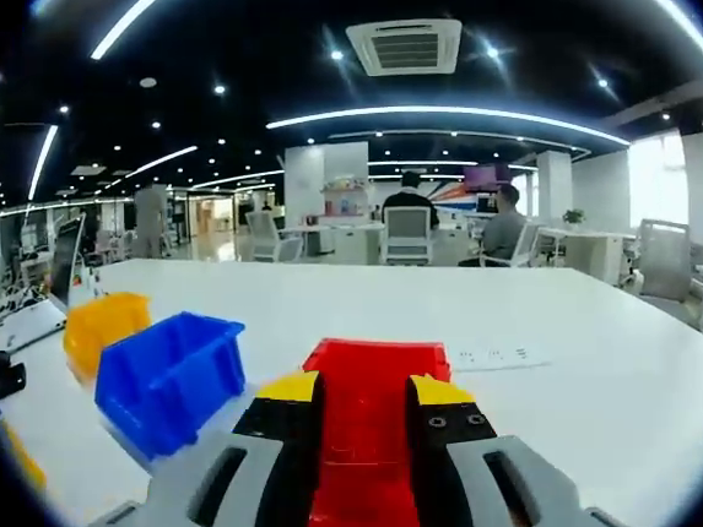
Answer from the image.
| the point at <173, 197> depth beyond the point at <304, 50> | 8 feet |
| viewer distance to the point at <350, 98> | 10 feet |
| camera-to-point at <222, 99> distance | 9 feet |
